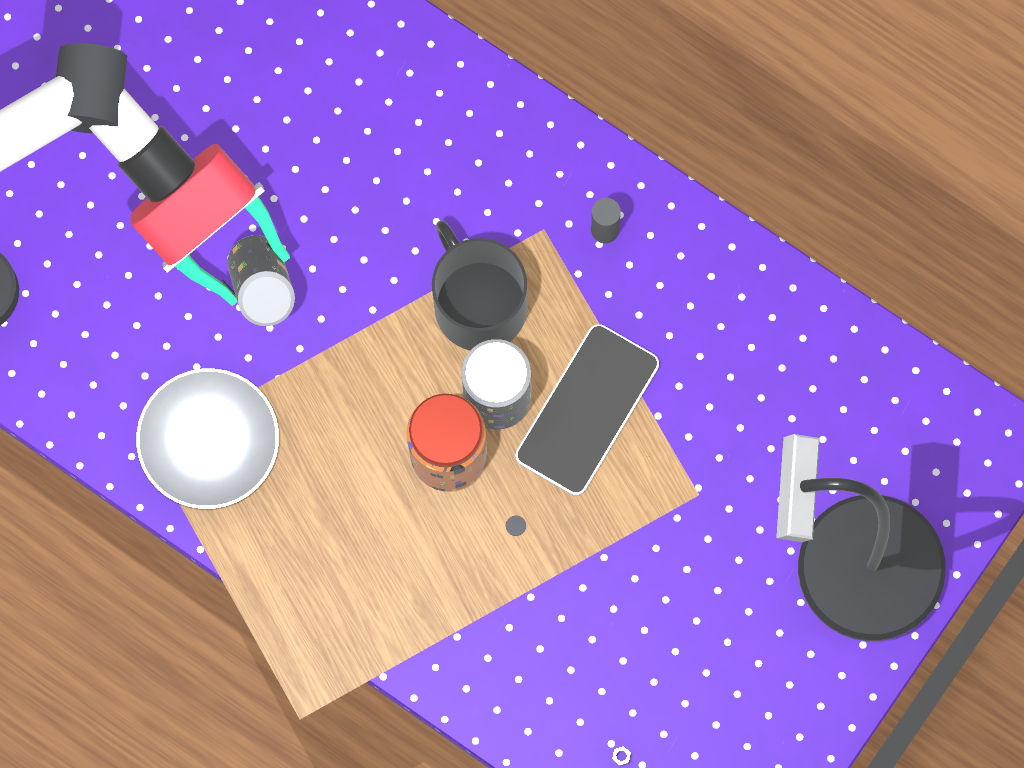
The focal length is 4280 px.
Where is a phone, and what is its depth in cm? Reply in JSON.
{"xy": [587, 409], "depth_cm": 417.1}
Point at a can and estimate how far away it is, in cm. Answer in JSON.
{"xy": [260, 282], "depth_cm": 396.4}
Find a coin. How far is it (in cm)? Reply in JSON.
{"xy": [515, 525], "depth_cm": 415.6}
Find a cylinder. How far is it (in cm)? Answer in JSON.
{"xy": [605, 220], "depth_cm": 414.0}
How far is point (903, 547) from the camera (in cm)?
413.3
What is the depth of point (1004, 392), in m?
4.180
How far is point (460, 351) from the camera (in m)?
4.192
